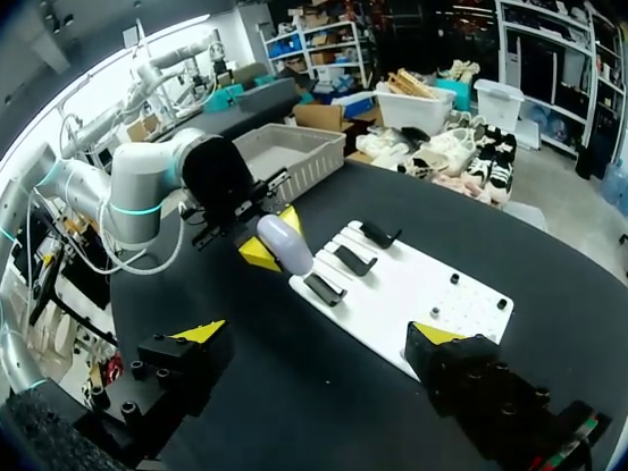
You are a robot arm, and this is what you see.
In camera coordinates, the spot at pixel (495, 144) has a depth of 0.82 m.
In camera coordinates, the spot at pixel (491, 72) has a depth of 1.92 m.
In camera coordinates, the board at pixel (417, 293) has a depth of 0.29 m.
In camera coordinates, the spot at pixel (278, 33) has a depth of 3.56 m.
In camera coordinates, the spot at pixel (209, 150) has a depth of 0.22 m.
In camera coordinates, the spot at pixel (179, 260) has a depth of 0.47 m.
